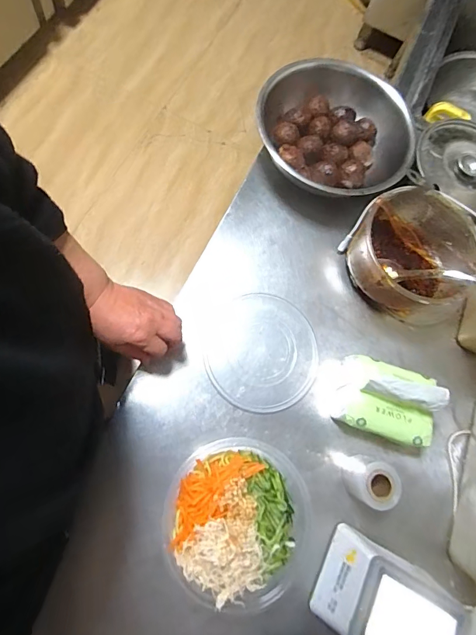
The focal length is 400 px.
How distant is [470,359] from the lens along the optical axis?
653 millimetres

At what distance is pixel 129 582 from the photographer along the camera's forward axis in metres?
0.51

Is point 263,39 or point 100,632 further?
point 263,39

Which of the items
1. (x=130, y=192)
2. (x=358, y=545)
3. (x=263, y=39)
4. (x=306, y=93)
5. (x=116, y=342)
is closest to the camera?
(x=116, y=342)

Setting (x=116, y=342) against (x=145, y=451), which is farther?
(x=145, y=451)

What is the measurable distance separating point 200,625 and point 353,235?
0.55 m

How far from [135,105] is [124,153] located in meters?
0.26

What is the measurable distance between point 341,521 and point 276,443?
127 millimetres

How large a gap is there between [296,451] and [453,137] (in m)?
0.56

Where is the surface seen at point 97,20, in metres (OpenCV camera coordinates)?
(-0.663, -1.398, 1.675)

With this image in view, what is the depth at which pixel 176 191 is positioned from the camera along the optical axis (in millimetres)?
1518

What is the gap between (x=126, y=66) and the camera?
65.07 inches

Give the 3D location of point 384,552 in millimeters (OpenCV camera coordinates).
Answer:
(169, 266, 503)

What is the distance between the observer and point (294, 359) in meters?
0.60

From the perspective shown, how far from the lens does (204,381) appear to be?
57.3 centimetres

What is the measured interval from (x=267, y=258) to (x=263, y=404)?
222mm

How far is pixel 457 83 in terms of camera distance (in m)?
1.05

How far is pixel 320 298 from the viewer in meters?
0.63

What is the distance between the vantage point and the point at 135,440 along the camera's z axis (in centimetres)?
54.1

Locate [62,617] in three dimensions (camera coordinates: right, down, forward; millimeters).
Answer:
(-202, 338, 502)

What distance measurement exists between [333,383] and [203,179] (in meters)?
1.20

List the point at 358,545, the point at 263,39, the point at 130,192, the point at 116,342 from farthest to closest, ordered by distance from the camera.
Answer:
the point at 263,39 → the point at 130,192 → the point at 358,545 → the point at 116,342

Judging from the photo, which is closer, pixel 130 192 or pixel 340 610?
pixel 340 610
